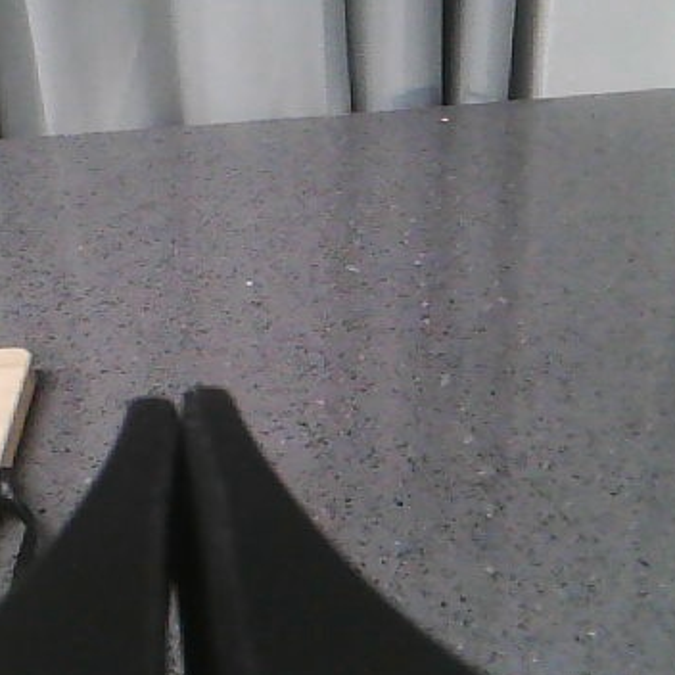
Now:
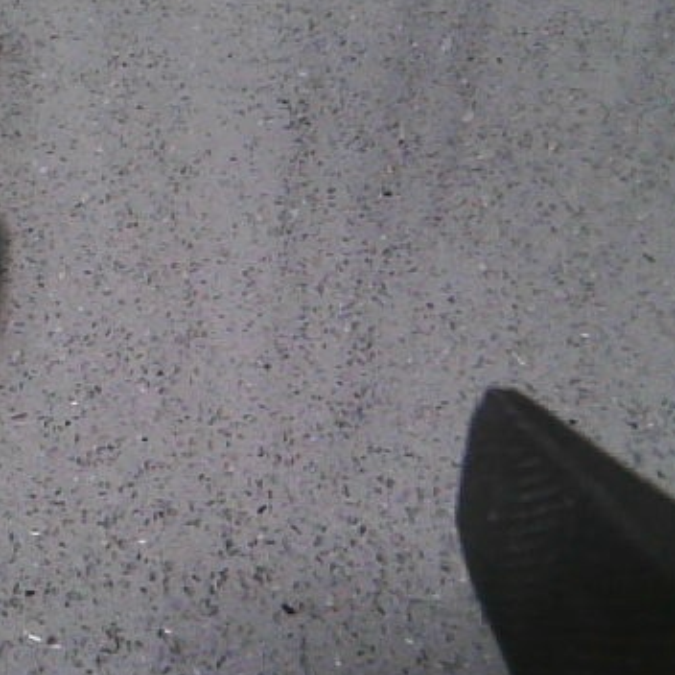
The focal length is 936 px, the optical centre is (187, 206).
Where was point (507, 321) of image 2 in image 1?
[515, 619]
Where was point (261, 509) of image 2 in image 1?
out of view
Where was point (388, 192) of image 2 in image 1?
[400, 503]
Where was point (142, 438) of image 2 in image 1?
out of view
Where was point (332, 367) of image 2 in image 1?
hidden
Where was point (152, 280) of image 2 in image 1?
hidden
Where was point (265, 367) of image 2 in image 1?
hidden
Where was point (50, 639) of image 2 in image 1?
out of view
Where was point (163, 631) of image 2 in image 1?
out of view
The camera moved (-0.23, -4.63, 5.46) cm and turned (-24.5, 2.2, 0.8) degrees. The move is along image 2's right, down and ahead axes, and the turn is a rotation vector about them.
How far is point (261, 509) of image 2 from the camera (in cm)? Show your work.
Match in image 1: out of view, so can't triangulate
Estimated depth ≈ 27.5 cm
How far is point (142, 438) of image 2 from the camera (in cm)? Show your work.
Match in image 1: out of view, so can't triangulate
Estimated depth ≈ 29.2 cm
